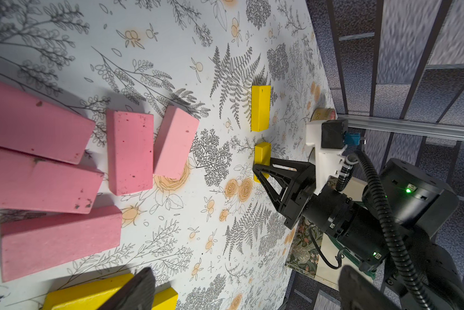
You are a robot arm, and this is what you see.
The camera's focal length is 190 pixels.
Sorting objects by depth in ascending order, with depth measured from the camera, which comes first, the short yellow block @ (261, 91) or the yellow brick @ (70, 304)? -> the yellow brick
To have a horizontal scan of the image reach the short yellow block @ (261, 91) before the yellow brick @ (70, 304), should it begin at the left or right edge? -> right
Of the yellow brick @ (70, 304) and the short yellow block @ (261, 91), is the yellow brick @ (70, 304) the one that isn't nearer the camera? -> no
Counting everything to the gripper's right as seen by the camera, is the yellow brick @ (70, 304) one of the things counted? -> no
